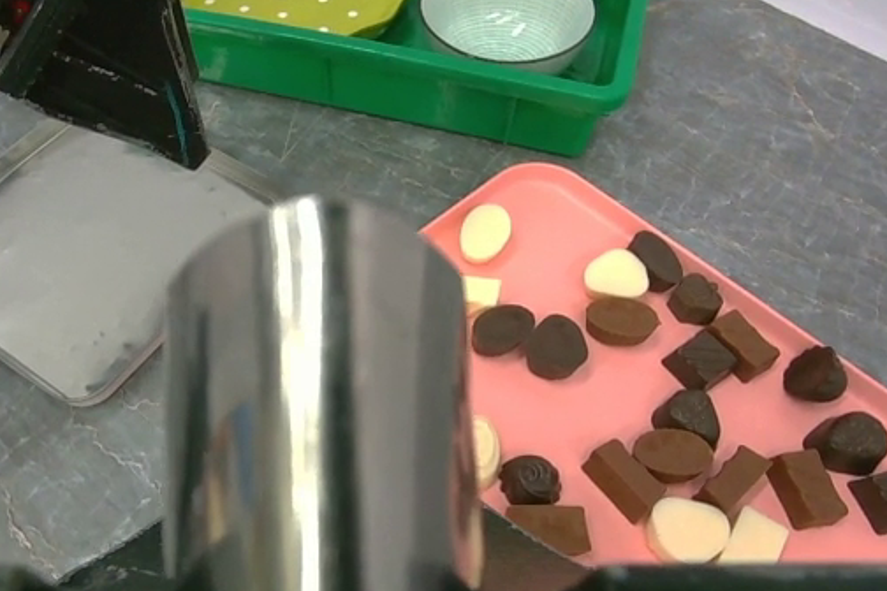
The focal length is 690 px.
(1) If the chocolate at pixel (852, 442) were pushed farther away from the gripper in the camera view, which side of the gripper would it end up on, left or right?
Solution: Right
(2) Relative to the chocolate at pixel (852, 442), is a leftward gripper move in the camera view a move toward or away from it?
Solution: Away from
